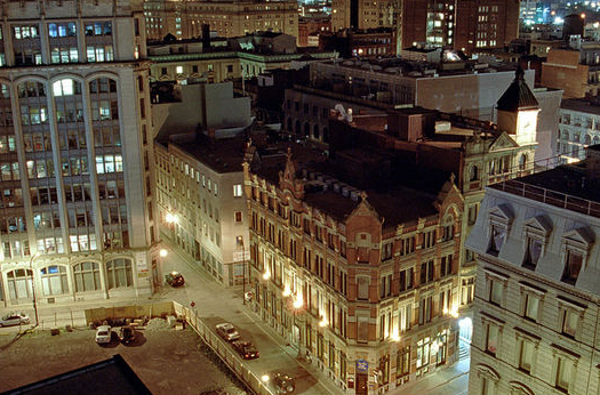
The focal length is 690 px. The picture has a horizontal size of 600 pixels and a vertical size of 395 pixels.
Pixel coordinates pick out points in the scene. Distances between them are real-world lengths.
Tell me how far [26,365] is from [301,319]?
1102 inches

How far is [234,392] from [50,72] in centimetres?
4218

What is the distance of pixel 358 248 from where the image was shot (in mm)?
59638

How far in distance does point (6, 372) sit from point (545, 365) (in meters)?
52.5

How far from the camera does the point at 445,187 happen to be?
63.5 metres

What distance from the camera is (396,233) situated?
2370 inches

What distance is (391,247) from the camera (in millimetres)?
60516

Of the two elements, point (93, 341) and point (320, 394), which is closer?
point (320, 394)

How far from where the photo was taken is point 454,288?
67.6 m

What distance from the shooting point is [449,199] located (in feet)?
209

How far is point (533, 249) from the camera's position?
42.6 meters

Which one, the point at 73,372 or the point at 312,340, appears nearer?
the point at 73,372

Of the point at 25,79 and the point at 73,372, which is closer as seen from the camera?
the point at 73,372

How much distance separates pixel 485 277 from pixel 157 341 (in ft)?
137

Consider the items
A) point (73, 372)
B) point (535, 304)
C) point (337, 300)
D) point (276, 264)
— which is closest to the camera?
point (73, 372)

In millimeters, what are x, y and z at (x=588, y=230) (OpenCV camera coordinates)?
(16695, 1879, 39115)

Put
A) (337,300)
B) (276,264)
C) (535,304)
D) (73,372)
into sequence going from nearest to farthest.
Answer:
1. (73,372)
2. (535,304)
3. (337,300)
4. (276,264)

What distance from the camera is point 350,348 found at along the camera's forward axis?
61.8 metres

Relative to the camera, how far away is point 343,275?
61362 mm

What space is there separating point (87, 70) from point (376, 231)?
42.1 metres

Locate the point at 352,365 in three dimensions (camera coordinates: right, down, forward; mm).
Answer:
(4801, 15359, 62280)

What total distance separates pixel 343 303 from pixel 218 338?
54.3 feet

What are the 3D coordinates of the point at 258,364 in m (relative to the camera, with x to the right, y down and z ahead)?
(-4.10, 16.83, 69.26)
